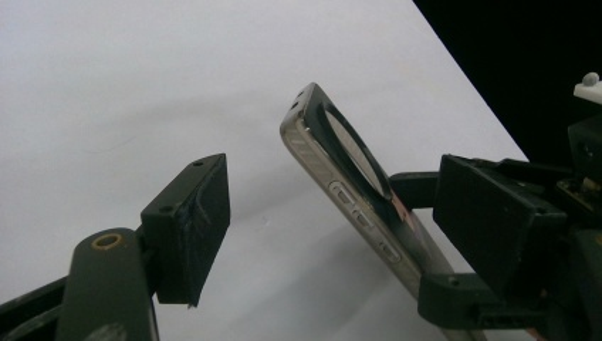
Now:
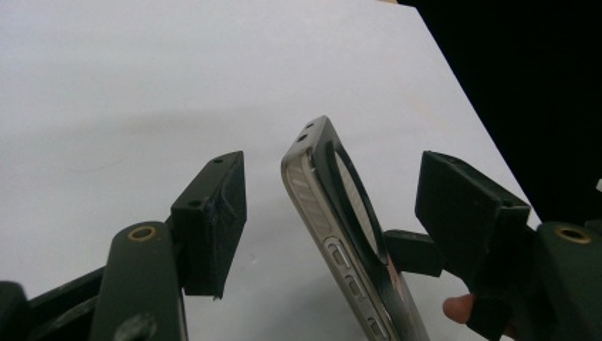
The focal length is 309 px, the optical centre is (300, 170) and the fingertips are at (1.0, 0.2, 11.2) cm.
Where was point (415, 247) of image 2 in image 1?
[420, 184]
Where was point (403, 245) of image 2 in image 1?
[409, 185]
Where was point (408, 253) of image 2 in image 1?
[414, 191]
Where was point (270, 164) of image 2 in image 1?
[272, 132]
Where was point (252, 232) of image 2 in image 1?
[261, 198]
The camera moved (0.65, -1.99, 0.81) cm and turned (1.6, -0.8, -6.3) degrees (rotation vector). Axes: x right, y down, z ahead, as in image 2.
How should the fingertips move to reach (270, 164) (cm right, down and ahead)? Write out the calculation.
Match in image 1: (272, 132)
Lens distortion: small
With the camera's turn undone = (272, 132) rotated by (-1.6, 0.8, 6.3) degrees = (280, 138)
Disparity in y = 138 − 164 = -26 px
Pixels from centre = 138 − 170 = -32 px
Depth = (focal length × move down − pixels from centre × move ahead) / disparity = (309 × (-1.99) − (-32) × 0.81) / (-26) = (-614.91 − (-25.92)) / (-26) = -588.99 / (-26) = 22.7 cm
Right of the camera = (x − centre x) × depth / focal length = (270 − 300) × 22.7 / 309 = -2.2 cm
Down from the camera = (y − centre y) × depth / focal length = (164 − 170) × 22.7 / 309 = -0.4 cm
From the fingertips = (right, down, depth) − fingertips = (-2.2, -0.4, 22.7) − (1.0, 0.2, 11.2) = (-3.2, -0.6, 11.5) cm
Between the fingers? no
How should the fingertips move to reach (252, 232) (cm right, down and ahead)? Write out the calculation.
Match in image 1: (261, 198)
Lens distortion: small
With the camera's turn undone = (261, 198) rotated by (-1.6, 0.8, 6.3) degrees = (262, 202)
Disparity in y = 202 − 232 = -30 px
Pixels from centre = 202 − 170 = 32 px
Depth = (focal length × move down − pixels from centre × move ahead) / disparity = (309 × (-1.99) − 32 × 0.81) / (-30) = (-614.91 − 25.92) / (-30) = -640.83 / (-30) = 21.4 cm
Right of the camera = (x − centre x) × depth / focal length = (252 − 300) × 21.4 / 309 = -3.3 cm
Down from the camera = (y − centre y) × depth / focal length = (232 − 170) × 21.4 / 309 = 4.3 cm
From the fingertips = (right, down, depth) − fingertips = (-3.3, 4.3, 21.4) − (1.0, 0.2, 11.2) = (-4.3, 4.1, 10.2) cm
Between the fingers? no
